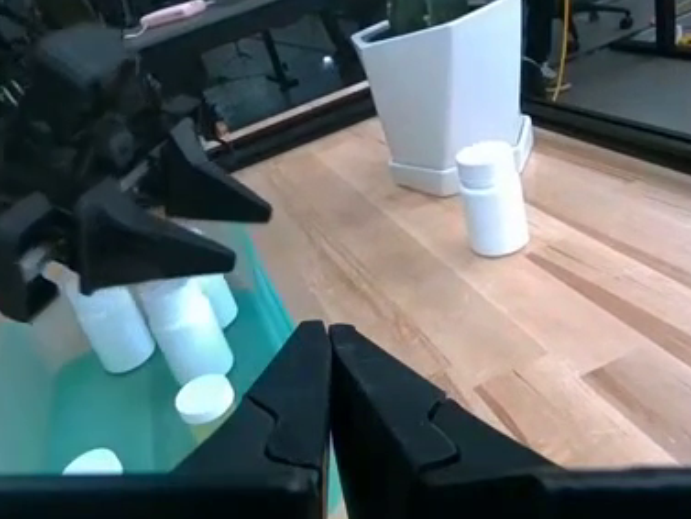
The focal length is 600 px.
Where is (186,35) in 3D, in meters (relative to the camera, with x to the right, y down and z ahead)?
(-0.324, -0.454, 1.160)

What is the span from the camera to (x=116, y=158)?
0.307 m

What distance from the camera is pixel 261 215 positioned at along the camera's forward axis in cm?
34.2

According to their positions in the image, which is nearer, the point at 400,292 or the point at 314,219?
the point at 400,292

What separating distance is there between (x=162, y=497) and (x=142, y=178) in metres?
0.325

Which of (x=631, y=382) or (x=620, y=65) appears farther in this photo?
(x=620, y=65)

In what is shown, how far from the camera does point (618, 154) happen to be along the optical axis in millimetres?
514

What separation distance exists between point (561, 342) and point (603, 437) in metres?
0.068

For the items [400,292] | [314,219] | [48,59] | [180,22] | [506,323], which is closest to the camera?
[48,59]

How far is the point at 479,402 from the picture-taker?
319mm

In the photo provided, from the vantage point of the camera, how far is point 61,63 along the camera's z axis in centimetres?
28.3

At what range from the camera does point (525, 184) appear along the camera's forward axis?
1.684 ft

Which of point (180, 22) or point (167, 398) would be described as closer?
point (167, 398)

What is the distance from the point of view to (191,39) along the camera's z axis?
116.8 cm

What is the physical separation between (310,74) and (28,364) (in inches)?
127.11

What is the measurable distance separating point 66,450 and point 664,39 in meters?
3.747

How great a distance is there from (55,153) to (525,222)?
0.312m

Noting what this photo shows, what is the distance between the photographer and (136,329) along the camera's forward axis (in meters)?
0.418

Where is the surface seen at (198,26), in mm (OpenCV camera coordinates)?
(-300, -475, 1170)

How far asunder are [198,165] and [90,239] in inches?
3.37

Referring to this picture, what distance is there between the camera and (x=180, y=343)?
36.6cm

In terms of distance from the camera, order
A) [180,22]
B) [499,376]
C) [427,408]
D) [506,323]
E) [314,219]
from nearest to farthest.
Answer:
[427,408]
[499,376]
[506,323]
[314,219]
[180,22]

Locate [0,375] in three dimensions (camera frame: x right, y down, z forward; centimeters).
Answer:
(-22.1, 7.5, 35.9)
